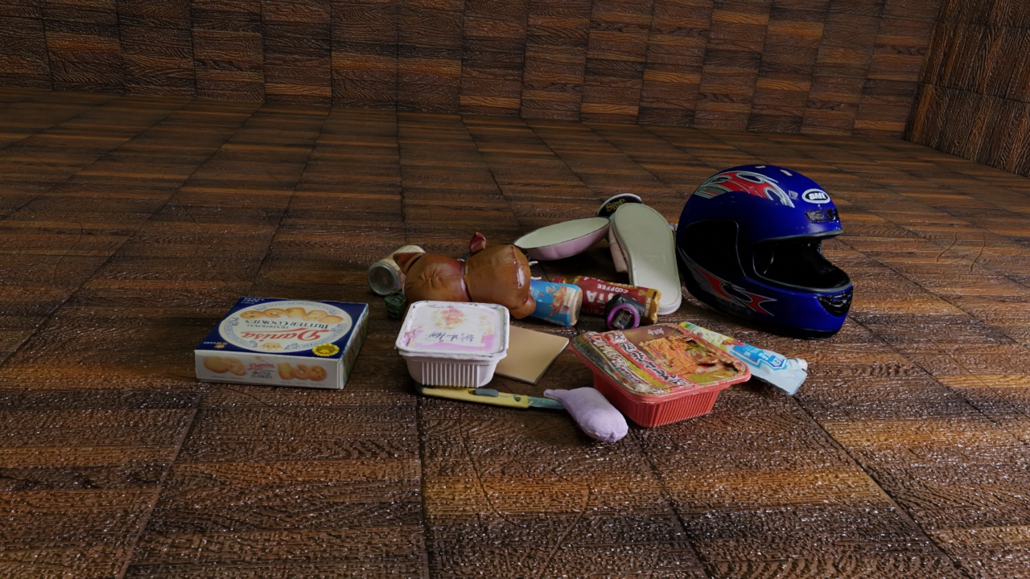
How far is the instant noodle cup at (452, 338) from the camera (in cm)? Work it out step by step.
Edges: (395, 344), (509, 344)
True size ≈ 14.8 cm
Apparent size = 509 - 395 = 114 px
Focal length ≈ 740 px
Distance from the camera = focal length * true size / apparent size = 740 * 14.8 / 114 = 96.1 cm
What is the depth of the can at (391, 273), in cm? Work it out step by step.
Edges: (368, 284), (424, 251)
True size ≈ 10.9 cm
Apparent size = sqrt((424 - 368)^2 + (284 - 251)^2) = 65 px
Distance from the camera = focal length * true size / apparent size = 740 * 10.9 / 65 = 124.1 cm
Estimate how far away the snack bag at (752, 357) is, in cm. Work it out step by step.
Edges: (682, 322), (801, 384)
True size ≈ 19.1 cm
Apparent size = sqrt((801 - 682)^2 + (384 - 322)^2) = 134 px
Distance from the camera = focal length * true size / apparent size = 740 * 19.1 / 134 = 105.5 cm
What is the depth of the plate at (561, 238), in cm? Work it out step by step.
Edges: (514, 245), (609, 221)
True size ≈ 18.8 cm
Apparent size = sqrt((609 - 514)^2 + (245 - 221)^2) = 98 px
Distance from the camera = focal length * true size / apparent size = 740 * 18.8 / 98 = 142.0 cm
